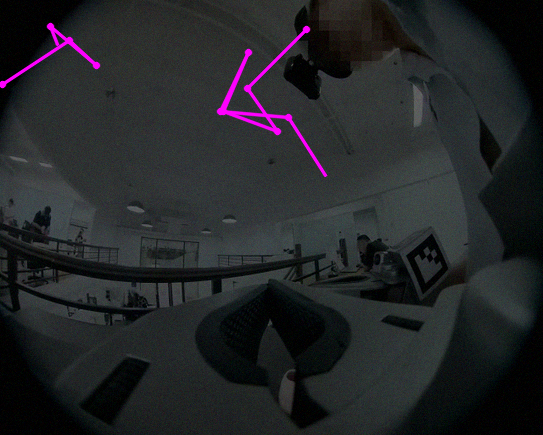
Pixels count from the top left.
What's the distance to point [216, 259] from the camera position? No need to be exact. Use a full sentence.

The picture puts point [216, 259] at a depth of 6.4 m.

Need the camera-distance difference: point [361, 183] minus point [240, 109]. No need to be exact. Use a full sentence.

The depth offset of point [361, 183] relative to point [240, 109] is 0.7 m.

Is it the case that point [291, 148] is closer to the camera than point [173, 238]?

Yes.

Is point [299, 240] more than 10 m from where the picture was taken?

No.

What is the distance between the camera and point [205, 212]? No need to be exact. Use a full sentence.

The depth of point [205, 212] is 6.2 m.

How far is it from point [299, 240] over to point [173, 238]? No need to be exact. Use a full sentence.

Taking depth into account, point [299, 240] and point [173, 238] are 6.5 m apart.

